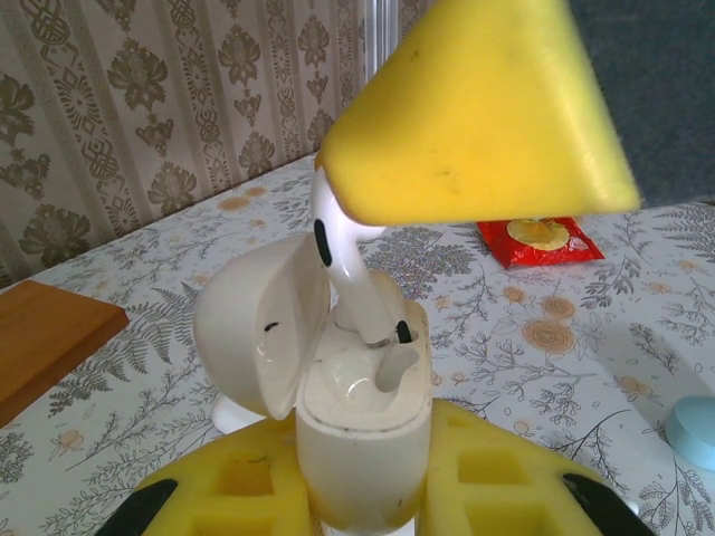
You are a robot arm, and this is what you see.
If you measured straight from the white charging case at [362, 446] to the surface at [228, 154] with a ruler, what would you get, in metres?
~0.606 meters

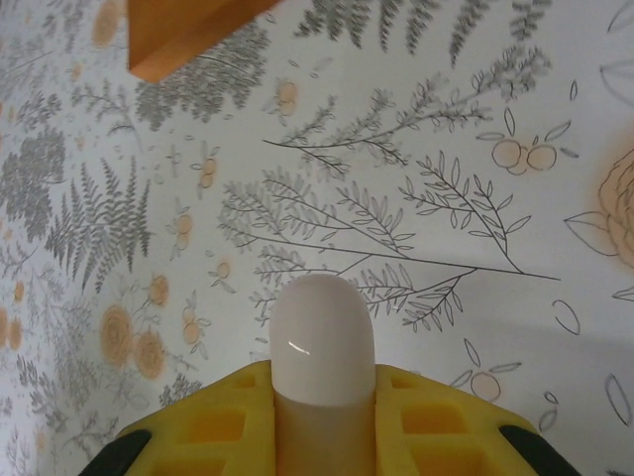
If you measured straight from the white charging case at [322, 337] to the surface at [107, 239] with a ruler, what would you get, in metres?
~0.252 meters

